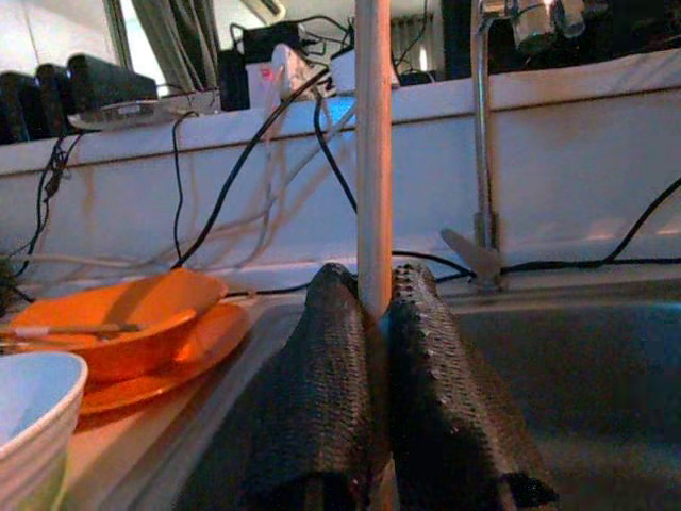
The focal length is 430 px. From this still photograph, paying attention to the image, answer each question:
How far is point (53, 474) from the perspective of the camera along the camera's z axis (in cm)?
21.4

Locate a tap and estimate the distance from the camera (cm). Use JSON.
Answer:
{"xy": [485, 139], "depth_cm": 46.1}

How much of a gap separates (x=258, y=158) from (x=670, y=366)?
1.682ft

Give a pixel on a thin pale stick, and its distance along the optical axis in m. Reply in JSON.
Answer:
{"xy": [372, 150], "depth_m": 0.086}

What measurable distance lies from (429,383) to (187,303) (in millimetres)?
447

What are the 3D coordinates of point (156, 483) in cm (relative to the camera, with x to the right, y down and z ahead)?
(-10.7, 13.7, 24.7)

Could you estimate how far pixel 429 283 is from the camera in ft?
0.286

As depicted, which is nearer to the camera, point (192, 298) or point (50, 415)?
point (50, 415)

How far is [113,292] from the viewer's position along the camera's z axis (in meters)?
0.482

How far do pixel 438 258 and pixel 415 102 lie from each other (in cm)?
18.7

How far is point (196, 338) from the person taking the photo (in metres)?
0.438

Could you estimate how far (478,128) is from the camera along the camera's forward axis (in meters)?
0.461

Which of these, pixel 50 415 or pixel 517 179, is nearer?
pixel 50 415

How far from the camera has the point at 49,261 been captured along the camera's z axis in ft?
2.023

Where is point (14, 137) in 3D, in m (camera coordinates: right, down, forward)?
(-0.471, -0.163, 0.614)

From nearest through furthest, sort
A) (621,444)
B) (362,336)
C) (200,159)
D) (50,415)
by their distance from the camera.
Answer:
(362,336), (50,415), (621,444), (200,159)

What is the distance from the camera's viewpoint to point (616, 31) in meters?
0.487

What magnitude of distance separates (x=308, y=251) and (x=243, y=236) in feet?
0.304

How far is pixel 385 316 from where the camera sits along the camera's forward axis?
8.3 centimetres
